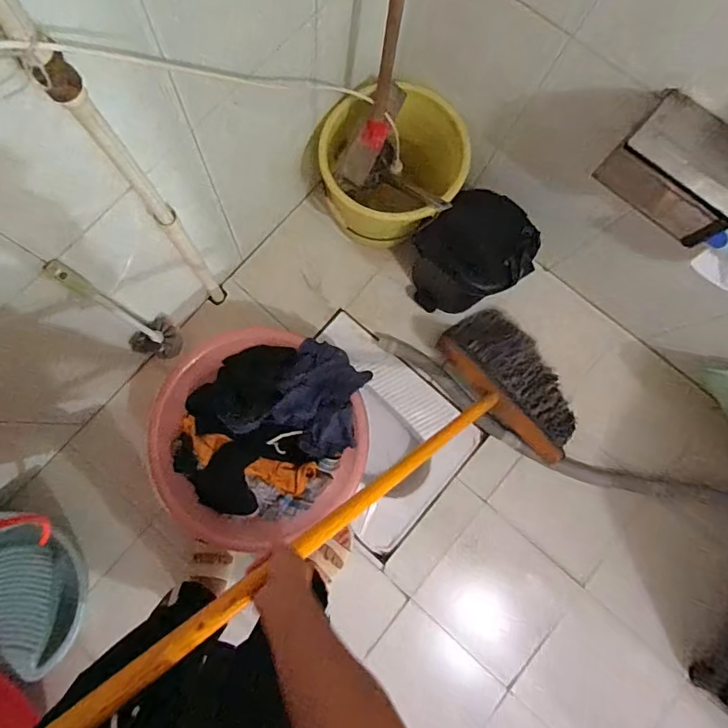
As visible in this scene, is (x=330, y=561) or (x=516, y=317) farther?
(x=516, y=317)

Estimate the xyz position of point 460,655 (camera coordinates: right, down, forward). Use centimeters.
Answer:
(23.4, 73.3, 131.5)

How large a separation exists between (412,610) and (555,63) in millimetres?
1262

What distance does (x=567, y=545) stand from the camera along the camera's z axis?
1359 mm

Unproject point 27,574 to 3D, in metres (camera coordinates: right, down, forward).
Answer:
(-0.835, 0.515, 1.141)

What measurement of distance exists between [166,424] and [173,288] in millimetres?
340

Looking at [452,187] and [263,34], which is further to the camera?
[452,187]

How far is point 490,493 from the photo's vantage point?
4.481 ft

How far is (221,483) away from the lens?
3.879 ft

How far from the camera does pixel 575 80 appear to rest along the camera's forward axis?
2.916 ft

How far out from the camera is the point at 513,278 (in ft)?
3.63

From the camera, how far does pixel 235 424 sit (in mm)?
1190

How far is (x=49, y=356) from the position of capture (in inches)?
35.53

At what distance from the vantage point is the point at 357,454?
1153mm

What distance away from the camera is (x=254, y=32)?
2.260ft

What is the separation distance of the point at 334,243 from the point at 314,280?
0.394 feet

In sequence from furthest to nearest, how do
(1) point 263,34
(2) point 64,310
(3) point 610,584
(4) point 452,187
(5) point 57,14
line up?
(3) point 610,584, (4) point 452,187, (2) point 64,310, (1) point 263,34, (5) point 57,14

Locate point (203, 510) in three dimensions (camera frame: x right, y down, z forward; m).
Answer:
(-0.408, 0.359, 1.189)

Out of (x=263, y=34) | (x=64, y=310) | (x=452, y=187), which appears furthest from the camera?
(x=452, y=187)

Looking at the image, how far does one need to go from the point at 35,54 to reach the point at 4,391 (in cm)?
68.9

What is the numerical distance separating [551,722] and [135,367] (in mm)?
1400

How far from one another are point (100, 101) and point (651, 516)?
1501 millimetres
